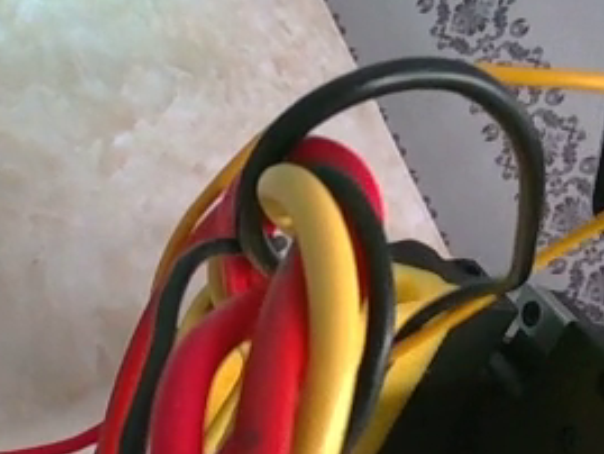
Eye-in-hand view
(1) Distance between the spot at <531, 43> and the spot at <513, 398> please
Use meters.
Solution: 0.568
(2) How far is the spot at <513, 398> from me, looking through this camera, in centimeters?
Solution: 19.5
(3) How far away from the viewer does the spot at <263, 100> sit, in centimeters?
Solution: 57.7
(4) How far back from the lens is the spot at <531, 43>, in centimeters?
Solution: 71.9
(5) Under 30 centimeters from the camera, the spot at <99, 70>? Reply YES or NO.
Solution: NO
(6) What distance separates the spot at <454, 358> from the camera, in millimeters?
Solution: 190
